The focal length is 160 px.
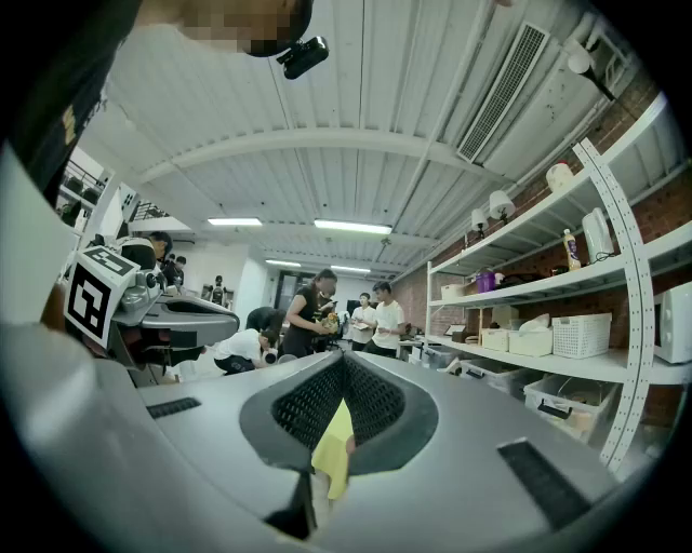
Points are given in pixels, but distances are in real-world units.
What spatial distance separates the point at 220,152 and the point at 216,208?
2162 millimetres

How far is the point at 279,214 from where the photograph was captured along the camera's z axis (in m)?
3.298

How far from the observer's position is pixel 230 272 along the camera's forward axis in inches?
168.82

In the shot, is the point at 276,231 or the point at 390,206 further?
the point at 276,231

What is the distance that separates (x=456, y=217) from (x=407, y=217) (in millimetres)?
947

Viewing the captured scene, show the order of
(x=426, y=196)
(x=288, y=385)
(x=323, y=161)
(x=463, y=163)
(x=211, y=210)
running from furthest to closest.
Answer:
(x=211, y=210)
(x=426, y=196)
(x=323, y=161)
(x=463, y=163)
(x=288, y=385)

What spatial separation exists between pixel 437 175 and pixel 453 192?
46.2cm

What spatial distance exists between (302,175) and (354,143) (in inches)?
43.84

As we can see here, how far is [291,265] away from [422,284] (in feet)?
13.199

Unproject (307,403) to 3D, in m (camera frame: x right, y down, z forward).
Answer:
(-0.021, 0.069, 0.070)

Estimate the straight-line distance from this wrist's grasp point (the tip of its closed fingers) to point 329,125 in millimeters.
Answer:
2128

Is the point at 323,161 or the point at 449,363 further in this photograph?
the point at 323,161

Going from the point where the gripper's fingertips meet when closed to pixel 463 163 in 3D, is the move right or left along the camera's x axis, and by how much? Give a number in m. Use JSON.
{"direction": "right", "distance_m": 1.245}

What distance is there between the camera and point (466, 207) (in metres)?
2.300

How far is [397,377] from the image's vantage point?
0.069 metres

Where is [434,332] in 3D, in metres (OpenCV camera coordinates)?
(1.778, 1.247, 3.012)

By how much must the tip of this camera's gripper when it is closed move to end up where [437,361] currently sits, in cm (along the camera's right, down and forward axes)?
(101.2, 95.5, 145.1)

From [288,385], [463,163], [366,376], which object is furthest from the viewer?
[463,163]

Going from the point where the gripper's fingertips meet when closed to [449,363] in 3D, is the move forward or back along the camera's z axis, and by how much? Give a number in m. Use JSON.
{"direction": "forward", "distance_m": 1.319}

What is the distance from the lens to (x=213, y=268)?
4262mm

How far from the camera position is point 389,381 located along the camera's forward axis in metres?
0.067

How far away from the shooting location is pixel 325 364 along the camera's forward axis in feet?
0.294

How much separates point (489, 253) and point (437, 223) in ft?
6.072

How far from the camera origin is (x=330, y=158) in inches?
74.51

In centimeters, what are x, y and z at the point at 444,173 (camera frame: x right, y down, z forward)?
(130.8, -133.4, 180.3)

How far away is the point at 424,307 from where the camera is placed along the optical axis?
3.699m

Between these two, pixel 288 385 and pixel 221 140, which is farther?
pixel 221 140
